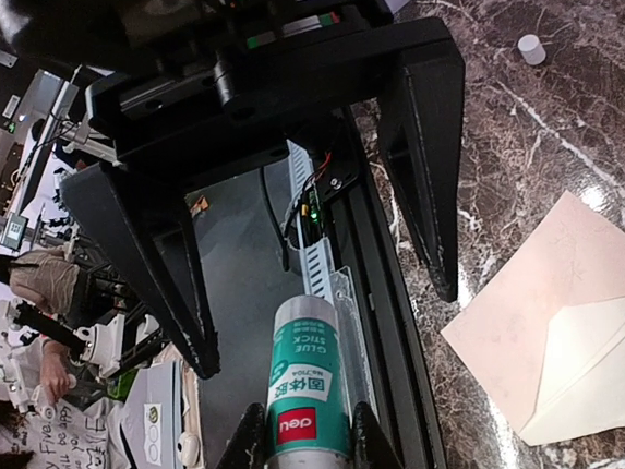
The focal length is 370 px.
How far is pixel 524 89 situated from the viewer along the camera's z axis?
309 mm

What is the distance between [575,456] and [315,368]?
0.760ft

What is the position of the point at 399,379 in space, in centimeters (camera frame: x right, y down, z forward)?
(7.9, 13.0, 31.4)

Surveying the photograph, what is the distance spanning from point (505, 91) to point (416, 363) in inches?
10.98

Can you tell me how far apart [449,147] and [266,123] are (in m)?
0.070

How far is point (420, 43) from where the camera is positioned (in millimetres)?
93

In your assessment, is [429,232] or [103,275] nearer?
[429,232]

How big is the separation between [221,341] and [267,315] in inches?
4.59

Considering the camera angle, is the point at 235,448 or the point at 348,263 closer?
the point at 235,448

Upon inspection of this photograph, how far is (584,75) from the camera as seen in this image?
26.1cm

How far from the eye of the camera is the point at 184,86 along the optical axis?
3.98 inches

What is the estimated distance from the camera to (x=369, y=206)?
41.7cm

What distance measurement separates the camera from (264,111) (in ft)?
0.355

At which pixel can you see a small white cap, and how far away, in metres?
[530, 48], 0.290 metres

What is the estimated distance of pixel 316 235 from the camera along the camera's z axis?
1.520 feet

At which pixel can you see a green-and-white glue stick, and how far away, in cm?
(309, 385), 9.2 cm

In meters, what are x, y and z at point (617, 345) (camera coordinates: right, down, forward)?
(0.210, 0.077, 0.190)

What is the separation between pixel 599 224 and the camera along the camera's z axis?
226mm

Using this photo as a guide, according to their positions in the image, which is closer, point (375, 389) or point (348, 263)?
point (375, 389)
